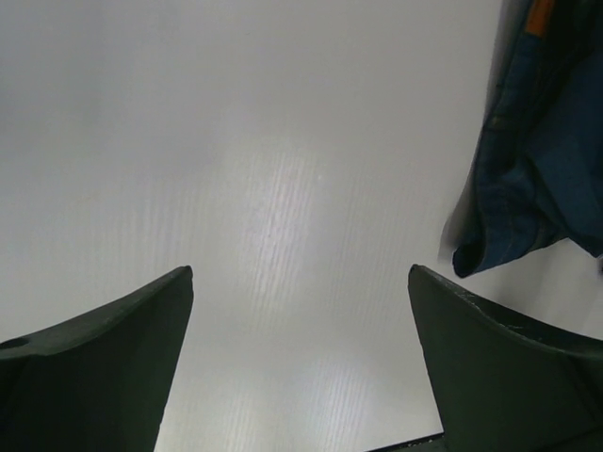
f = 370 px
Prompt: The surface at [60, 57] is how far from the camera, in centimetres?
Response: 18.3 cm

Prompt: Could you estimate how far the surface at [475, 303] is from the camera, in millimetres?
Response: 97 mm

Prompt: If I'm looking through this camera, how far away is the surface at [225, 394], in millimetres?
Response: 286 mm

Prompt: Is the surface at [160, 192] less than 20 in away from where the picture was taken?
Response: Yep

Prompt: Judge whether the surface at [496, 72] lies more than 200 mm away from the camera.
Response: Yep

